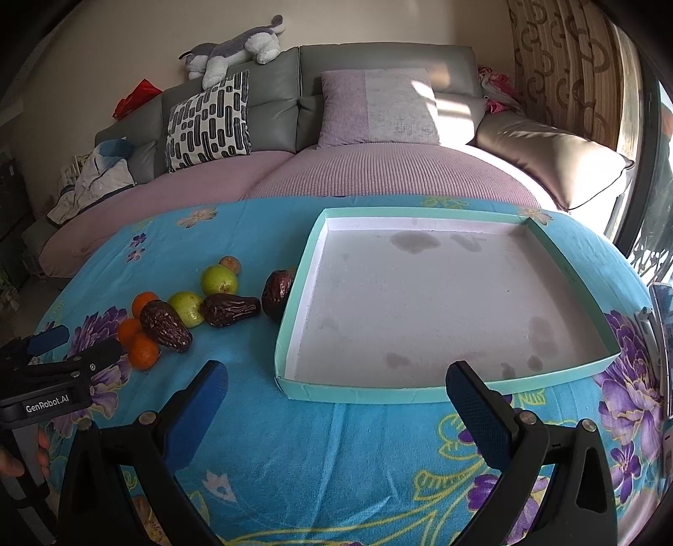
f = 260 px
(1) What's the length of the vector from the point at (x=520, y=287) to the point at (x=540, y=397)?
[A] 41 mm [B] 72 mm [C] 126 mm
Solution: C
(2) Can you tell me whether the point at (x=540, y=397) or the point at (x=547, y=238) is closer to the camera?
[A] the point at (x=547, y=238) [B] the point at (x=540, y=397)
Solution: B
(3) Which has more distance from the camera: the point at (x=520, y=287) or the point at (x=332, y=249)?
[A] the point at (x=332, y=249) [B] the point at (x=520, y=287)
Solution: A
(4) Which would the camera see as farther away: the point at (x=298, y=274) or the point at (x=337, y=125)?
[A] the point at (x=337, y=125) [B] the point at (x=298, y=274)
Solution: A
